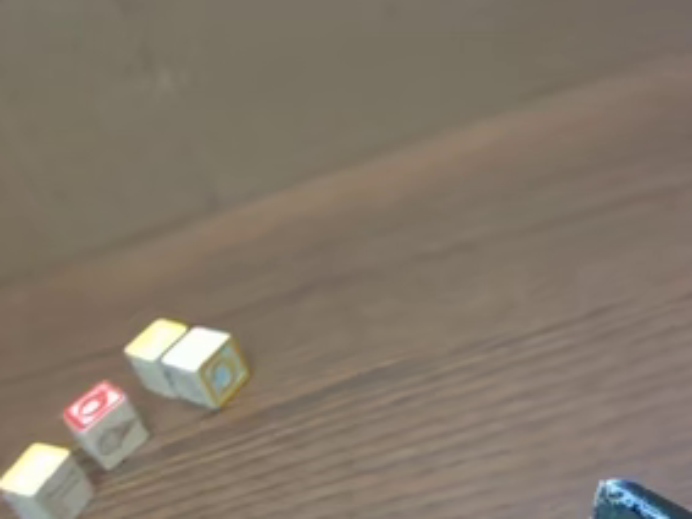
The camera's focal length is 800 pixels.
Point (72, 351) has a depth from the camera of 535mm.
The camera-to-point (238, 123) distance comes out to 613mm.
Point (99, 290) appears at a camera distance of 606mm.
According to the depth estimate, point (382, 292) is 471mm from the camera.
